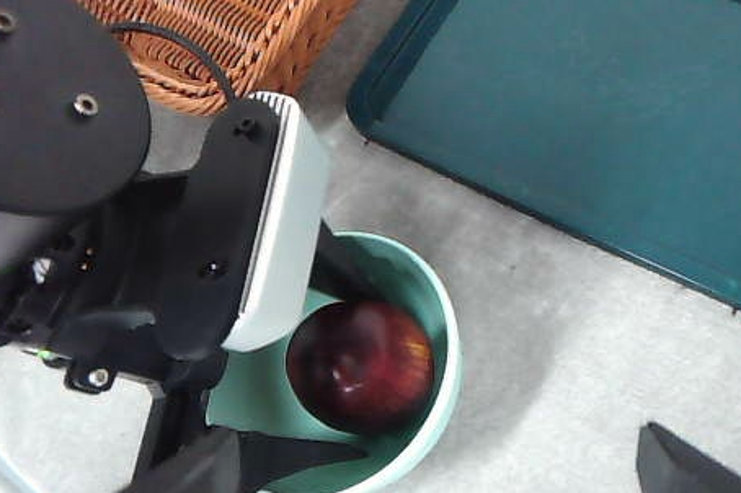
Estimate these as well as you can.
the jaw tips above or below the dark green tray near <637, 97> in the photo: below
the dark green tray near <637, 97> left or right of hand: right
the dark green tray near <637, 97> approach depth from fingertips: 28 cm
